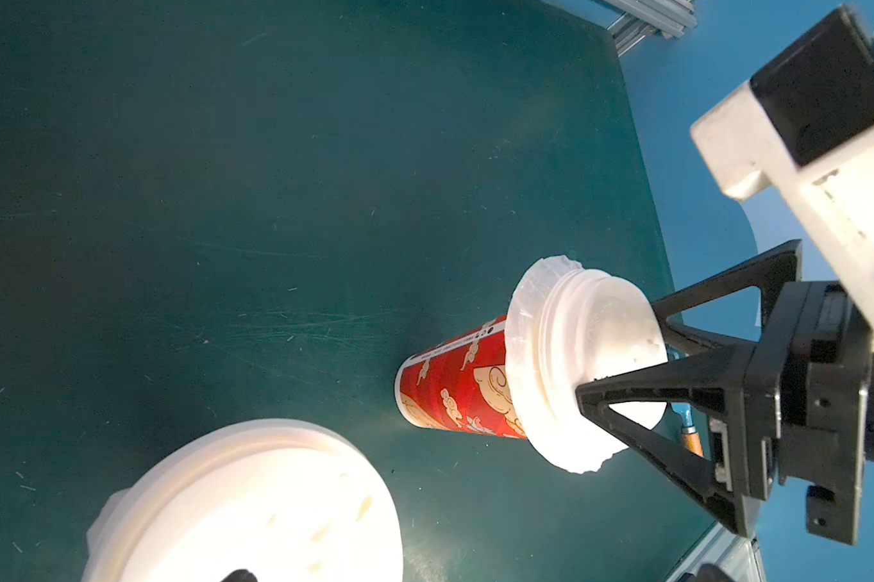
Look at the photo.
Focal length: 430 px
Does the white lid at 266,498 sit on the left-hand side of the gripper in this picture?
Yes.
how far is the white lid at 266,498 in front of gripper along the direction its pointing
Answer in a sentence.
Measured along the approach axis, the fingertips are short of the white lid at 266,498 by 3.1cm.
